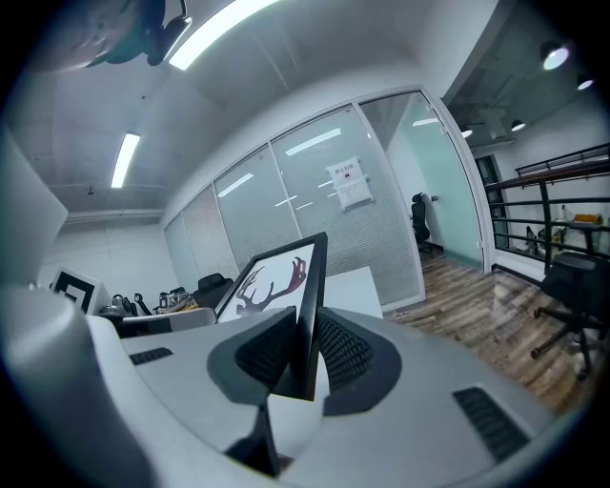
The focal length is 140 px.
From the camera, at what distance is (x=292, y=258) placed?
0.567ft

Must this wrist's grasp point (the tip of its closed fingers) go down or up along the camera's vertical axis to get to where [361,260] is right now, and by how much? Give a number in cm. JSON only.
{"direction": "down", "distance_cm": 17.0}

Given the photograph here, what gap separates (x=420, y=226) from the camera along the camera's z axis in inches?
85.06

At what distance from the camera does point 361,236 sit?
143.0 centimetres

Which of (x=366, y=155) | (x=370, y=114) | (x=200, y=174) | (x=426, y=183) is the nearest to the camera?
(x=366, y=155)

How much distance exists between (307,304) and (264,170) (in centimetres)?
187.8

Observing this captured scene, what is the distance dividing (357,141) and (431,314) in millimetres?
1898

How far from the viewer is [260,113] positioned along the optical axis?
5.142 ft

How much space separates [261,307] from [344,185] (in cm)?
148.1

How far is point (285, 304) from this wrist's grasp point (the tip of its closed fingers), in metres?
0.027

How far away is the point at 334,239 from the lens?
152.0cm

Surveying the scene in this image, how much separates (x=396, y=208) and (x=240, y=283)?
1.529 metres

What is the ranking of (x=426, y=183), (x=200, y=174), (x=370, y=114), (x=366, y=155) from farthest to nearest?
1. (x=200, y=174)
2. (x=426, y=183)
3. (x=370, y=114)
4. (x=366, y=155)

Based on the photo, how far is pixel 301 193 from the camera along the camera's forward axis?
1555 mm

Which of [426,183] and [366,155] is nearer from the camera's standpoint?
[366,155]

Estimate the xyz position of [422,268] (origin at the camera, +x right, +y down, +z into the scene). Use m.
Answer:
(1.839, 0.457, 1.900)

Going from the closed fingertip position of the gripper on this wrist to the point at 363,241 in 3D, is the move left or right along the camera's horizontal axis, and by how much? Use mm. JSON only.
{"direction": "right", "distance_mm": 592}

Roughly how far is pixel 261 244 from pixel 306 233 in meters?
0.624

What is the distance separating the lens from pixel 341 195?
142.9cm

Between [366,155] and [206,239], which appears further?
[206,239]

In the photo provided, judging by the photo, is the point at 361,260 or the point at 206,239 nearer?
the point at 361,260

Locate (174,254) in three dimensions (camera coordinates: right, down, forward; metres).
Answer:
(-3.074, 0.356, 2.626)

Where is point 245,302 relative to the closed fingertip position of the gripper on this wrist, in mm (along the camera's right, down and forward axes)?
(-63, 18, 40)

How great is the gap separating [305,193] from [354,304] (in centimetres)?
126.8

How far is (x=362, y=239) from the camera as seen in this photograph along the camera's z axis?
143.0 centimetres

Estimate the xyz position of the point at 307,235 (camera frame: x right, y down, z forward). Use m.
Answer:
(0.002, -0.043, 1.601)

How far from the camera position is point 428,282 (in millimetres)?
1512
